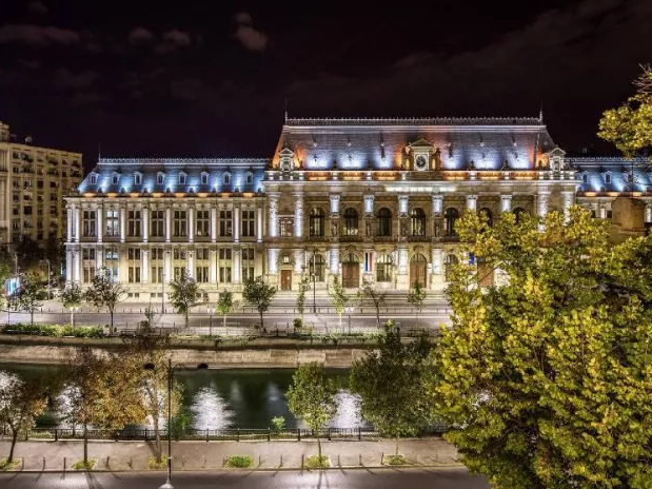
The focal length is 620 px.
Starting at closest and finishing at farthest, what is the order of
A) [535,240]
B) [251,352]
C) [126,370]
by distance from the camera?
1. [535,240]
2. [126,370]
3. [251,352]

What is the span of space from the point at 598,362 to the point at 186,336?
171 feet

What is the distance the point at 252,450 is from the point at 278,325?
35.2m

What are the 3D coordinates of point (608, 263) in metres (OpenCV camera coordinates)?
(7.93, 0.55, 17.48)

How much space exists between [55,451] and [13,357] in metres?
29.6

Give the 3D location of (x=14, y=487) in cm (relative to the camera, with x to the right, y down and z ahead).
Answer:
(-1573, 1225, 3137)

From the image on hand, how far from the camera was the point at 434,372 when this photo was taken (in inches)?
1519

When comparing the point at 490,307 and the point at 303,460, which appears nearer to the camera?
the point at 490,307

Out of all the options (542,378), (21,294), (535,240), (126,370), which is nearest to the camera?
(542,378)

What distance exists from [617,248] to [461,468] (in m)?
19.4

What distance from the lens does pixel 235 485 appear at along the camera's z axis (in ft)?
103

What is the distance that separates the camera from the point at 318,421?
36539 mm

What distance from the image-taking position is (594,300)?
17.9 meters

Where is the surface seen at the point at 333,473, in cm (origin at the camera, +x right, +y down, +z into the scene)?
(39, 1209, 3282)

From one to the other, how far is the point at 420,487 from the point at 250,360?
104 ft

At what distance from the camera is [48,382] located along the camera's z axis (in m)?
38.8

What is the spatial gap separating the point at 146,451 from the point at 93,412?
3.86 meters

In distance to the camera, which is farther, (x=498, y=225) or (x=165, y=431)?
(x=165, y=431)

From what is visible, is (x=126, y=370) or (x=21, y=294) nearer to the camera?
(x=126, y=370)

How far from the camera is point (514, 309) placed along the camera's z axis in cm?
1827

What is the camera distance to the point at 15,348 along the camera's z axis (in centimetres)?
6282

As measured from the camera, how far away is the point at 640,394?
1532cm

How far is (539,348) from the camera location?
58.8ft
